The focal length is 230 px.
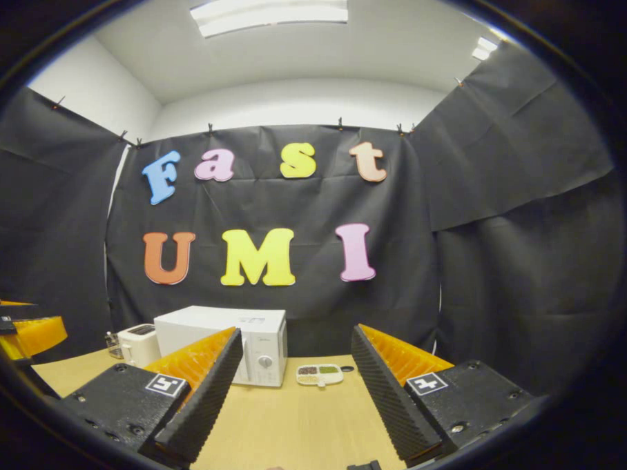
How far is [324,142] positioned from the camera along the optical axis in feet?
3.784

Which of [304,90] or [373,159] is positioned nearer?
[373,159]

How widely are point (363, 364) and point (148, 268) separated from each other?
119.8 centimetres

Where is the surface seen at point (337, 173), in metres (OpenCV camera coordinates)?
(0.128, -0.360, 1.101)

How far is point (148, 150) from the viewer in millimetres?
1009

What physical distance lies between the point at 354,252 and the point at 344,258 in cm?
5.6

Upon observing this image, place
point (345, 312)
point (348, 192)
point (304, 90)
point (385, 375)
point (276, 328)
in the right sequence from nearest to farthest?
point (385, 375) < point (276, 328) < point (345, 312) < point (348, 192) < point (304, 90)

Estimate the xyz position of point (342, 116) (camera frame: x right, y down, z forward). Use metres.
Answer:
(0.220, -0.926, 1.323)

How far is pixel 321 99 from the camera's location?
1409 mm

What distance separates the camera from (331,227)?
1.034m

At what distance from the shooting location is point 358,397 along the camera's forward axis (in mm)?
465

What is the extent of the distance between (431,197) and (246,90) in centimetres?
171.6

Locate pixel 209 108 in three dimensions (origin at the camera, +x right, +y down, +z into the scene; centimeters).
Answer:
(-82.9, -122.8, 140.8)

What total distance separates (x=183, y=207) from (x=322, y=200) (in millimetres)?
727

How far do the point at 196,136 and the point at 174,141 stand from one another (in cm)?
15.1

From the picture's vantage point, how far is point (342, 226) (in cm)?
102.8

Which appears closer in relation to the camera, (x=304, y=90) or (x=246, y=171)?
(x=246, y=171)

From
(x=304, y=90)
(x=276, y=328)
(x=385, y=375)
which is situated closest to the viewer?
(x=385, y=375)

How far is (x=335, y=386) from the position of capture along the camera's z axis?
21.81 inches

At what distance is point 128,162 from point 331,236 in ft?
4.487

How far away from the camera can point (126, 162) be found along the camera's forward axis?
965mm

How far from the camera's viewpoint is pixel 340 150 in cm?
114.8

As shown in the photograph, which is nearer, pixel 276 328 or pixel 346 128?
pixel 276 328
